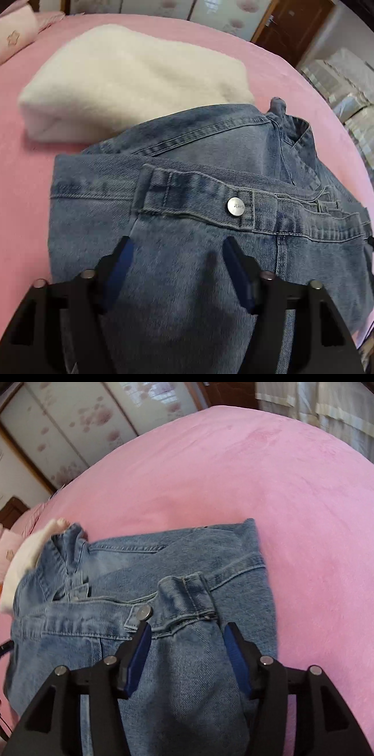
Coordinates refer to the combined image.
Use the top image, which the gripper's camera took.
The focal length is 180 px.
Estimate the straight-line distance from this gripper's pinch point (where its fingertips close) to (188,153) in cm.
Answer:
6.6

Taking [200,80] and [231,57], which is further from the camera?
[231,57]

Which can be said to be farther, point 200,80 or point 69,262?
point 200,80

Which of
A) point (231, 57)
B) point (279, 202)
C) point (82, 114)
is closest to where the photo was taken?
point (82, 114)

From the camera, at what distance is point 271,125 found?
17.8 centimetres

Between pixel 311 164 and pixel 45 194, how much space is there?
1.015ft

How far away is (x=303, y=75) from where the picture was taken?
1.249 metres

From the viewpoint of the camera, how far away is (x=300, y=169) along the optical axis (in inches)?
7.67

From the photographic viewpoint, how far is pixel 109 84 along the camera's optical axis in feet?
0.381

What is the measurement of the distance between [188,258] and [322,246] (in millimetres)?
170

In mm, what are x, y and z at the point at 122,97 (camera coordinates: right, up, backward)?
(-49, 70, -119)

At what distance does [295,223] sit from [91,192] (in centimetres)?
17.7

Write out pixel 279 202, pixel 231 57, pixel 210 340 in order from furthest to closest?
1. pixel 231 57
2. pixel 279 202
3. pixel 210 340

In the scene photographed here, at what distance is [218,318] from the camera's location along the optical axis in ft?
0.301

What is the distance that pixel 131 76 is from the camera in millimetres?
130

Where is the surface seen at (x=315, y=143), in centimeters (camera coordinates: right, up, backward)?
(26.5, 9.3, -28.8)

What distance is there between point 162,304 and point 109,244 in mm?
49

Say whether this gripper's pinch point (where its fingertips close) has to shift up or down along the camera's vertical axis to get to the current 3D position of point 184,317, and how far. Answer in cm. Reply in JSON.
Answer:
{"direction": "down", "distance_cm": 3.9}

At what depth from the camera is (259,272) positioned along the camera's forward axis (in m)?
0.073

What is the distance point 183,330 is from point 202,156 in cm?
12.1

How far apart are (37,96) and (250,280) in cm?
19.1

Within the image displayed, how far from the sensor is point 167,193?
0.119 metres

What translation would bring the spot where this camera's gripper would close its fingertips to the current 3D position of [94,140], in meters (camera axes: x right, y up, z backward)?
(-0.069, 0.082, -0.005)

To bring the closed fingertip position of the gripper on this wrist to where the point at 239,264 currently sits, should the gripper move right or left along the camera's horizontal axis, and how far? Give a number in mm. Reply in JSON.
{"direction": "right", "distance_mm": 35}

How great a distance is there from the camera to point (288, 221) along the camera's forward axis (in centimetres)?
14.4

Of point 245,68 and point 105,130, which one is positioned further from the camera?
point 245,68

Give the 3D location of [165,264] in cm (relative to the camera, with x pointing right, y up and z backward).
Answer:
(-1.2, -4.8, -10.1)
